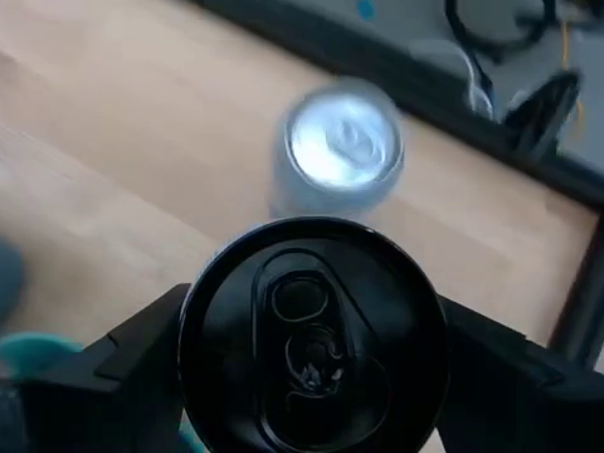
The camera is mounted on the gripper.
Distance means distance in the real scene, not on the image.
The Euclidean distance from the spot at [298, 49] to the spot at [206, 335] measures 283 millimeters.
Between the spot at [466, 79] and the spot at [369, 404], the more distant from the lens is the spot at [466, 79].
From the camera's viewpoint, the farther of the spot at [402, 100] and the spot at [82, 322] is the spot at [402, 100].
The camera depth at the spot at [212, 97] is 311 millimeters.
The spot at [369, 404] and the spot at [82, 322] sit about 252 millimeters from each other.
